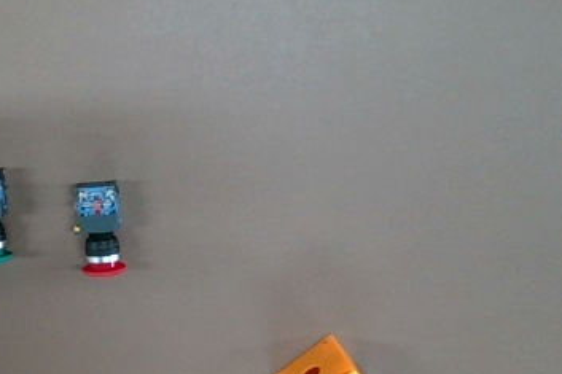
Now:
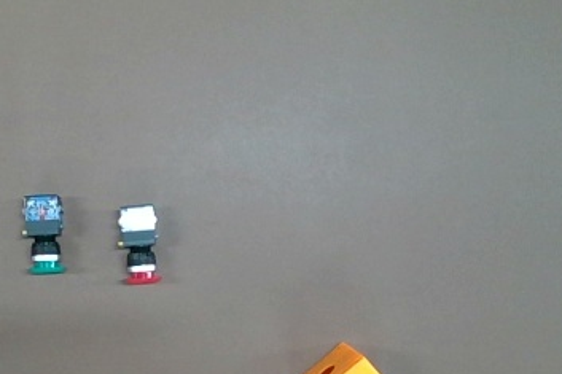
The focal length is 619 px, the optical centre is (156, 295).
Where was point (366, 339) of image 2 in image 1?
[355, 332]
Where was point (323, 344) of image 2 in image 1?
[308, 336]
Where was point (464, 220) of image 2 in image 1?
[483, 202]
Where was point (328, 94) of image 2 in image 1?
[336, 44]
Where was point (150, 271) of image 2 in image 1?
[112, 261]
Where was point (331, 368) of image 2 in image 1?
[316, 371]
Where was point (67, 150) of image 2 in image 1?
[8, 110]
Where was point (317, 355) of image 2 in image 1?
[301, 348]
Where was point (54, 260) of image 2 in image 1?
out of view
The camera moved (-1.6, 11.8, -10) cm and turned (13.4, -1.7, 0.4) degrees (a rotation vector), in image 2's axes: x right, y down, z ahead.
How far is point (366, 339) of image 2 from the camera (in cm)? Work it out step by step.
In image 1: (355, 332)
Lens distortion: small
Corrected for the turn = (355, 332) rotated by (-13.4, 1.7, -0.4) degrees = (385, 482)
Shift in y = 482 - 339 = 143 px
Pixels from centre = 482 - 295 = 187 px
Depth = (focal length · move down - pixels from centre · move ahead) / shift = (619 · 11.8 - 187 · (-10)) / 143 = (7304.2 - (-1870)) / 143 = 9174.2 / 143 = 64.2 cm
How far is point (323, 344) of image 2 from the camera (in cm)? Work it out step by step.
In image 1: (308, 336)
Lens distortion: small
Corrected for the turn = (308, 336) rotated by (-13.4, 1.7, -0.4) degrees = (336, 486)
Shift in y = 486 - 344 = 142 px
Pixels from centre = 486 - 295 = 191 px
Depth = (focal length · move down - pixels from centre · move ahead) / shift = (619 · 11.8 - 191 · (-10)) / 142 = (7304.2 - (-1910)) / 142 = 9214.2 / 142 = 64.9 cm
